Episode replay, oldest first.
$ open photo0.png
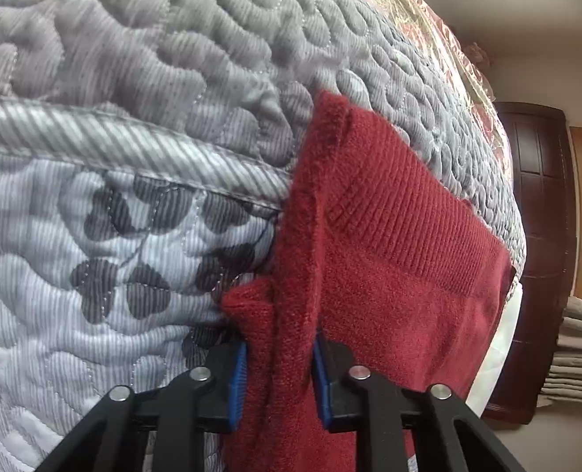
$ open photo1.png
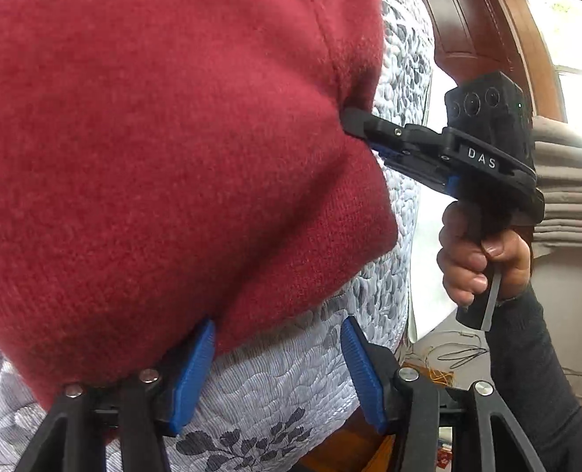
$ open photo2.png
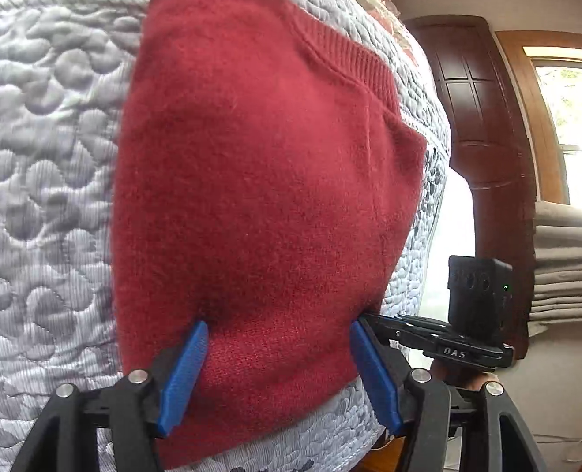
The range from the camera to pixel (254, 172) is 14 centimeters.
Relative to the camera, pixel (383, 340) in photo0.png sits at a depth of 15 centimeters.
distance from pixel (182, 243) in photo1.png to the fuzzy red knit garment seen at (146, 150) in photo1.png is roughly 3 centimeters
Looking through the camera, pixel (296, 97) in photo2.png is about 16 centimeters away.
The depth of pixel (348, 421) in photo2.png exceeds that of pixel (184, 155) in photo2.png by 18 centimeters.
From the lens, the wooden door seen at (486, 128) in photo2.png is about 97 centimeters away.
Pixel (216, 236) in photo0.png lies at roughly 10 centimeters from the camera.
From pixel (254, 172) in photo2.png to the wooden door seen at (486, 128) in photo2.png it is 136 centimeters.
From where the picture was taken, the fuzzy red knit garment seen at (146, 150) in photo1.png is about 6 centimeters away.
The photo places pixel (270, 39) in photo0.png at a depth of 9 centimeters.
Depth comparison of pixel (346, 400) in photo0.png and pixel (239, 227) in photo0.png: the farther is pixel (239, 227) in photo0.png.
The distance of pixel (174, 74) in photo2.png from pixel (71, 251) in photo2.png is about 11 centimeters.
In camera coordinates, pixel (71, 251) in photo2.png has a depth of 11 centimeters.
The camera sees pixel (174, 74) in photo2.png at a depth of 11 centimeters.
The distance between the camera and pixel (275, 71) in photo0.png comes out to 10 centimeters.
